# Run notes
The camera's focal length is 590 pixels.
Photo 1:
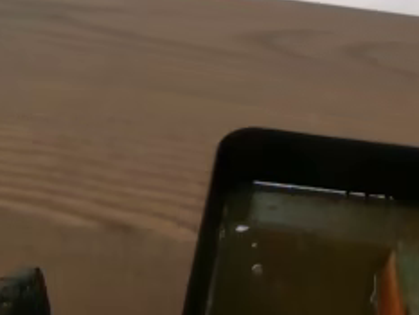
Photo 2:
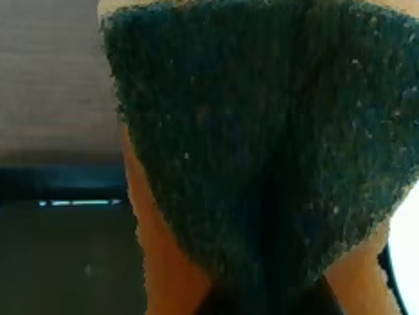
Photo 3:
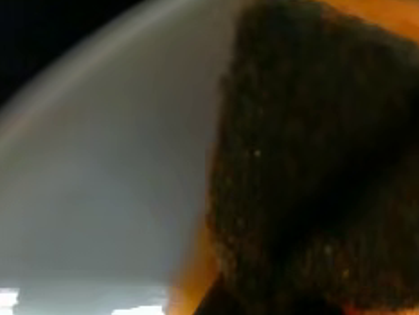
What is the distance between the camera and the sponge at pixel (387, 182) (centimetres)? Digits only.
9.0
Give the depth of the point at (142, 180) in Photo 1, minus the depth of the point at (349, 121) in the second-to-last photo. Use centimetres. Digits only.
28.7
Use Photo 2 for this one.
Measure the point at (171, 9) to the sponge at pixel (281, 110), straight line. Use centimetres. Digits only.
2.0
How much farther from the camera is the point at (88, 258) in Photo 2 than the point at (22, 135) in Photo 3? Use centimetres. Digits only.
22.5
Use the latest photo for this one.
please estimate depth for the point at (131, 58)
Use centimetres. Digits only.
9.3
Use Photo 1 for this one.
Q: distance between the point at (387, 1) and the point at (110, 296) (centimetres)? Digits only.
43.3
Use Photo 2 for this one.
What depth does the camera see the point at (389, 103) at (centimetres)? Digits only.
7.6
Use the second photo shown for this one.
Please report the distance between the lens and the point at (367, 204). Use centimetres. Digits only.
8.0
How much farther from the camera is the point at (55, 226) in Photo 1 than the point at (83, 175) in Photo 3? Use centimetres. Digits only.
23.4
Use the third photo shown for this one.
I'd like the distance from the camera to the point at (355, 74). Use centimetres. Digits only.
8.5
